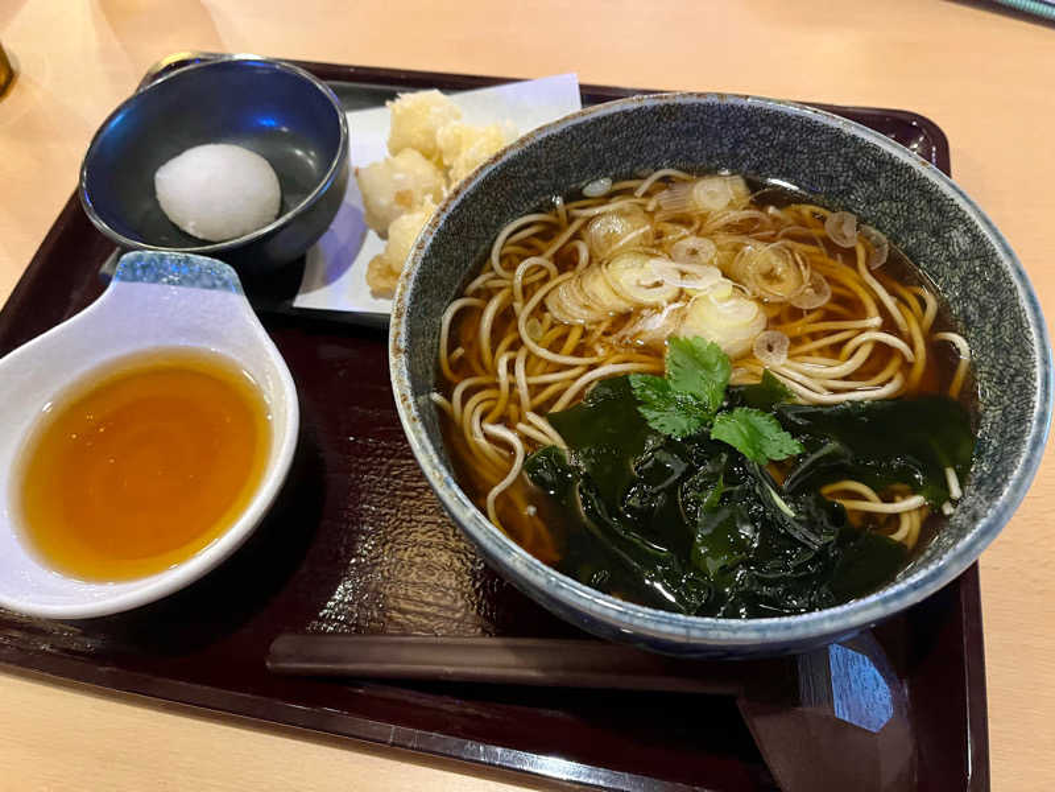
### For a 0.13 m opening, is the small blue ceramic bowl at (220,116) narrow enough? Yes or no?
yes

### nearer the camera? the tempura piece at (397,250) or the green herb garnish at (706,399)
the green herb garnish

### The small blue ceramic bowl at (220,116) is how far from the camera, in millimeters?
about 407 mm

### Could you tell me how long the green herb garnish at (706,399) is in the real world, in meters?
about 0.052 m

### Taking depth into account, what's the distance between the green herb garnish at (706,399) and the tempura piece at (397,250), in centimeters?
about 13.0 cm

